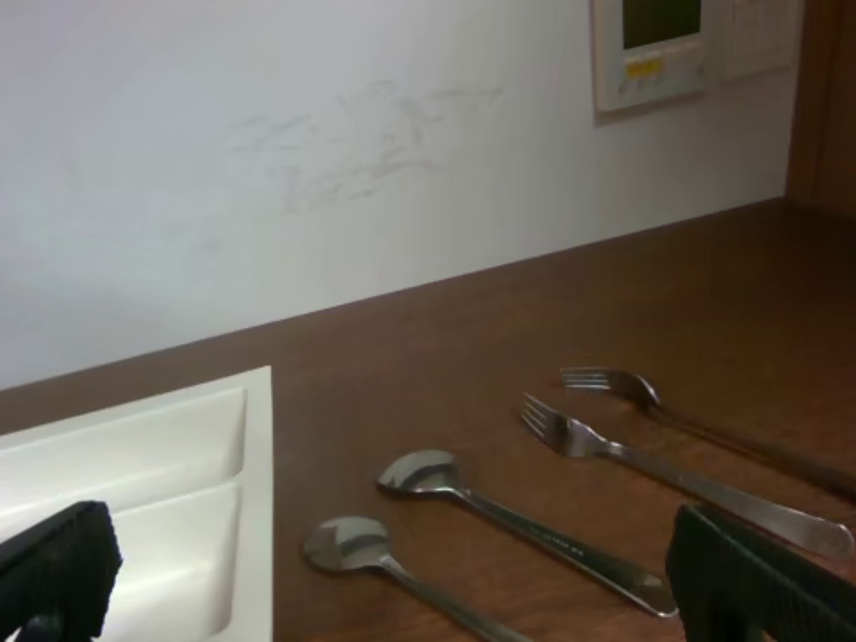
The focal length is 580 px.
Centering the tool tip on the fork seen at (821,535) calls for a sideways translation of 20.9 centimetres to the right.
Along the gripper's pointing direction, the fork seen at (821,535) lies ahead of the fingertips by 13.7 centimetres.
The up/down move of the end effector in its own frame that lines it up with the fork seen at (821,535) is 13.8 centimetres down.
